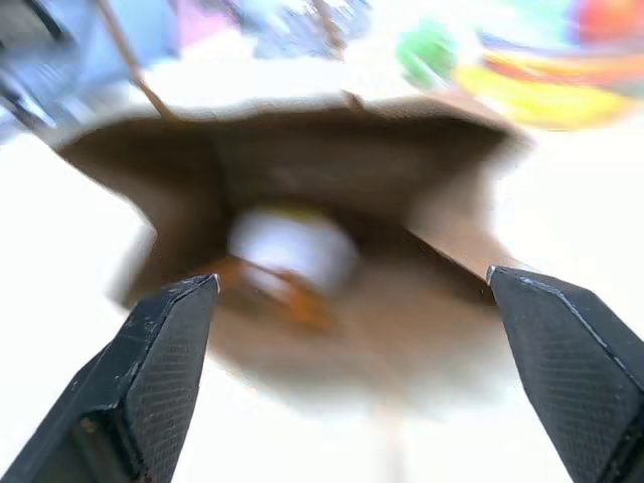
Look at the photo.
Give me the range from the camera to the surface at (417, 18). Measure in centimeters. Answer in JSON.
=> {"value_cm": 42.1}
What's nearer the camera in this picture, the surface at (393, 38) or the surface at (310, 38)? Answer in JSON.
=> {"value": "surface at (393, 38)"}
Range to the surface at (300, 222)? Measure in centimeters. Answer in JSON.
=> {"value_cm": 24.9}
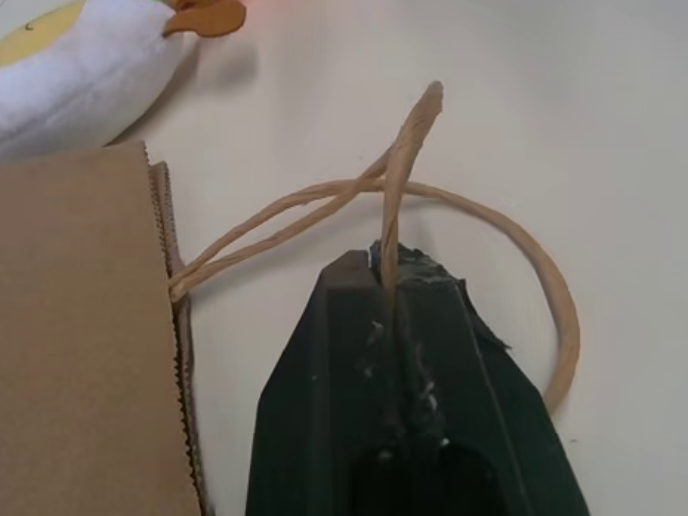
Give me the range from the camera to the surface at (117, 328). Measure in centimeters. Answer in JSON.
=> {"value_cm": 15.0}
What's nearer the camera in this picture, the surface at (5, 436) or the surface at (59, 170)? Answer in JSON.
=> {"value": "surface at (5, 436)"}
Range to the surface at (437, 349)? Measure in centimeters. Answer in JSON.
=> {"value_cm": 6.7}
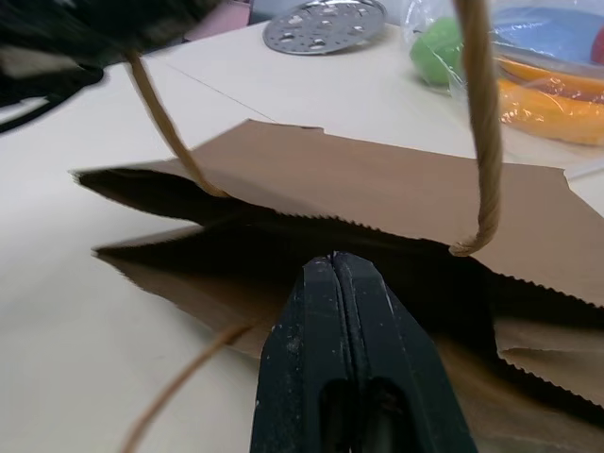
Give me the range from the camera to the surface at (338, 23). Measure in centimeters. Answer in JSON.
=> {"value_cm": 59.1}
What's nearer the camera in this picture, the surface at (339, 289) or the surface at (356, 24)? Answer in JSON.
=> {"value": "surface at (339, 289)"}
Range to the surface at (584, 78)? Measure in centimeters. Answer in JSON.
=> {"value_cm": 33.0}
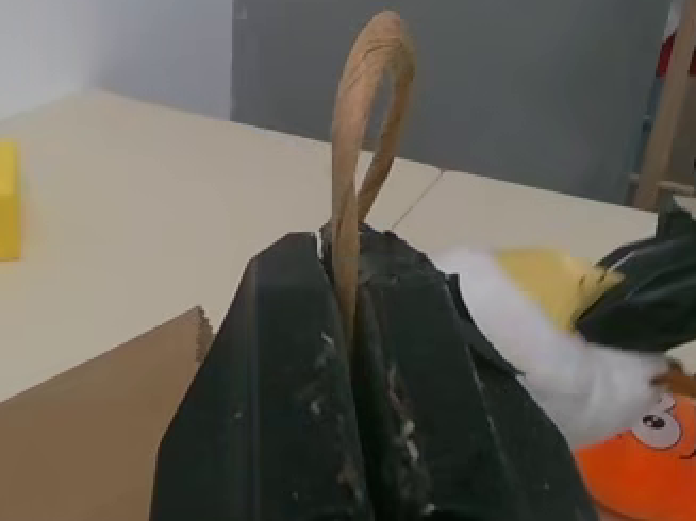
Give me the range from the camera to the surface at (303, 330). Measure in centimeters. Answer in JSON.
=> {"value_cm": 7.0}
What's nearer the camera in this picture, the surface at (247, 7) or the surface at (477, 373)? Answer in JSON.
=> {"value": "surface at (477, 373)"}
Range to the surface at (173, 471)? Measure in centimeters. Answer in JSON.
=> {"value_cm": 6.3}
